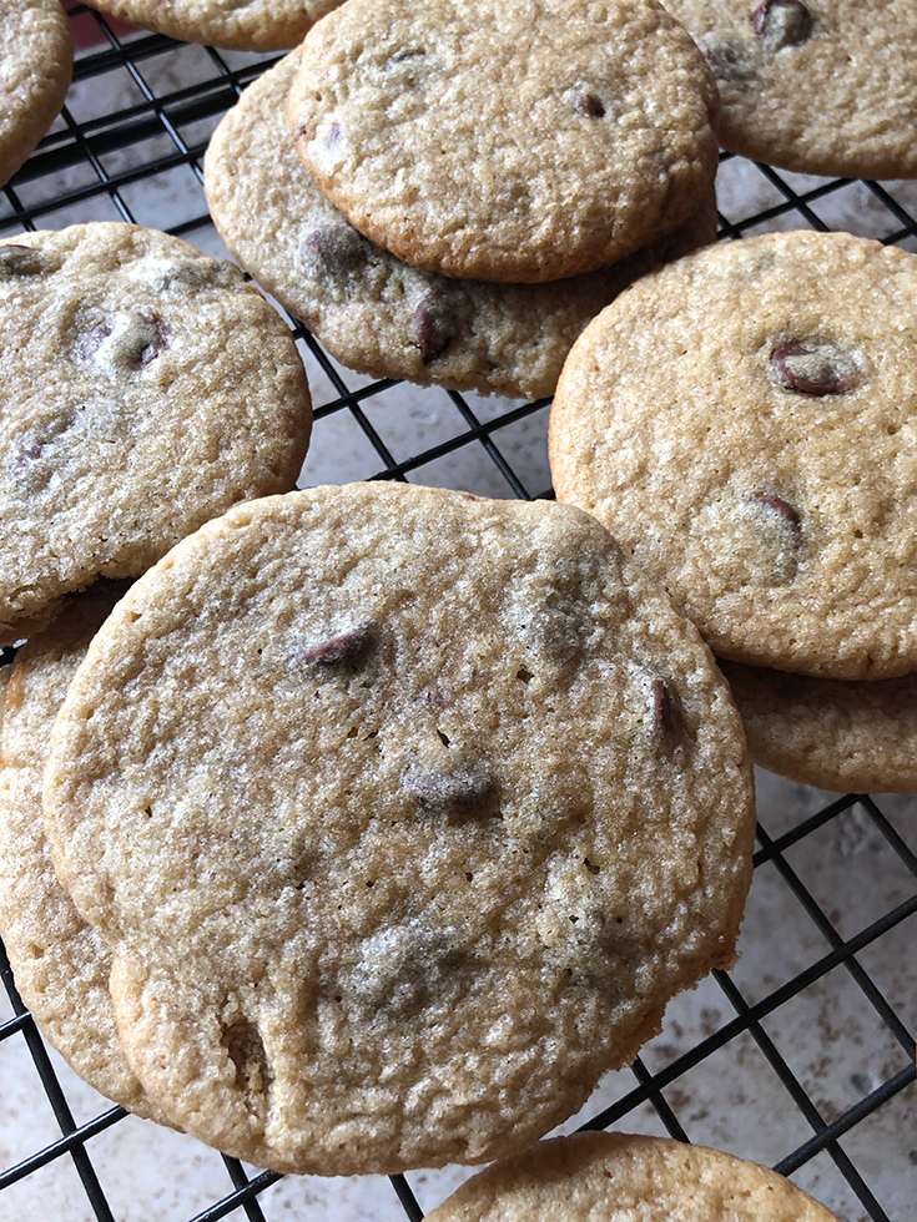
how long the dark chocolate chunk at (815, 368) is (meters)?
Approx. 0.011 m.
i need the depth for the chocolate chip at (451, 786)
Report lengths in meters.
Approx. 0.177 m.
Test: the chocolate chip cookie at (398, 822) width greater than 0.05 m? Yes or no?
Yes.
